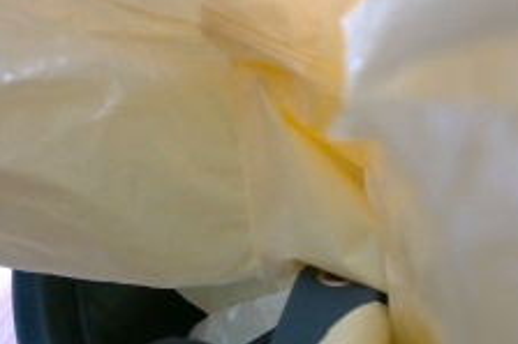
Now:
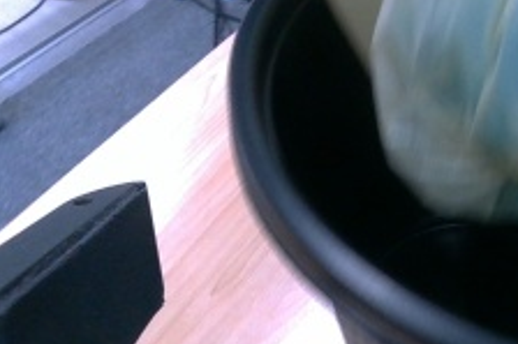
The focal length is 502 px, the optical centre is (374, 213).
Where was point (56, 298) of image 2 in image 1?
on the gripper
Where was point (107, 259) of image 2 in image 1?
on the gripper
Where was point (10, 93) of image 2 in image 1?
out of view
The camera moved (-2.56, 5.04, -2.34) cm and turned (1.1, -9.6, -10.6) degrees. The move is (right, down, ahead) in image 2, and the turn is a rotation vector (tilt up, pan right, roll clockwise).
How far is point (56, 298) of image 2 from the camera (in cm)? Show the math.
In image 1: it moves with the camera, so can't triangulate
Depth by eye ≈ 6.4 cm
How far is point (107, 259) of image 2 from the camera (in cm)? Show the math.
In image 1: it moves with the camera, so can't triangulate
Depth by eye ≈ 7.5 cm
